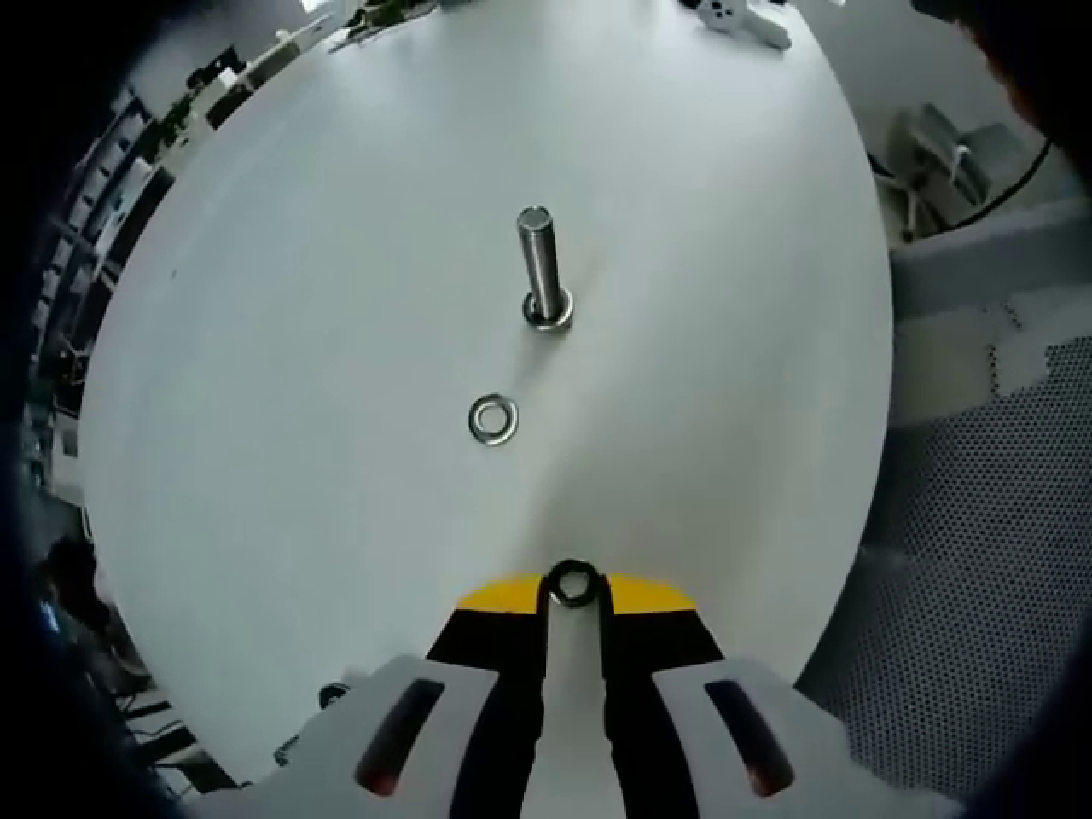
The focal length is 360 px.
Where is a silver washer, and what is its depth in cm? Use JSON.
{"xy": [487, 435], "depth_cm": 13.6}
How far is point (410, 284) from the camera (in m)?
0.152
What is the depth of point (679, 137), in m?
0.167
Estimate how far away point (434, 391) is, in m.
0.141
